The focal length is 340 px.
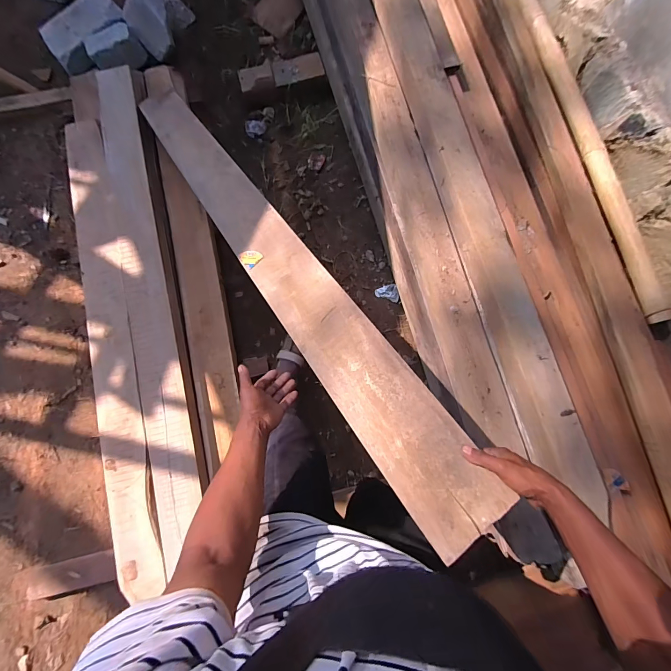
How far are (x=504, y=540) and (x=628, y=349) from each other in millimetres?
609

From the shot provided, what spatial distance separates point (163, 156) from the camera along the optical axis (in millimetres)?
1294

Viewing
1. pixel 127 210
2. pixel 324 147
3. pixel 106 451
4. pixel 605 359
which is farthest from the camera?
pixel 324 147

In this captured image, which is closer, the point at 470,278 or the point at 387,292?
the point at 470,278

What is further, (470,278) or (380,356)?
(470,278)

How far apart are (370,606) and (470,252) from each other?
91.3cm

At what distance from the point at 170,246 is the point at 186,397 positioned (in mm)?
553

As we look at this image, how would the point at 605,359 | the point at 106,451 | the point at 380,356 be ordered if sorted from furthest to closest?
the point at 106,451 > the point at 605,359 > the point at 380,356

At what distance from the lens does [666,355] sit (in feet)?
3.017

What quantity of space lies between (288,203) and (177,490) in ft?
3.673

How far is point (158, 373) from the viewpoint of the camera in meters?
1.132

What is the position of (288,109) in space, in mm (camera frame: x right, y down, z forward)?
(-200, -960, 1464)

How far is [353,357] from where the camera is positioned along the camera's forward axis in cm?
67.3

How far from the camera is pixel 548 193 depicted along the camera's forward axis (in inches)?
41.75

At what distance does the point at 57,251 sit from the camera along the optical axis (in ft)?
4.530

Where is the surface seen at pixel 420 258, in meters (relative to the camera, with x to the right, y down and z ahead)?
(0.264, -0.238, 1.064)

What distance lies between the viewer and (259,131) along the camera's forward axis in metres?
1.477

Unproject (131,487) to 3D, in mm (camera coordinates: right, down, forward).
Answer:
(-640, 476, 1079)

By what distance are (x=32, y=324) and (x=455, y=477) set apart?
62.74 inches

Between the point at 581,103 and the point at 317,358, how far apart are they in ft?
3.599

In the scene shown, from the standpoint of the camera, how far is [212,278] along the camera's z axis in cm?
127.0

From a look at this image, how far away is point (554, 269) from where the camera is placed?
1068 mm

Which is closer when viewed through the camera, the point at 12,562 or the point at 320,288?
the point at 320,288
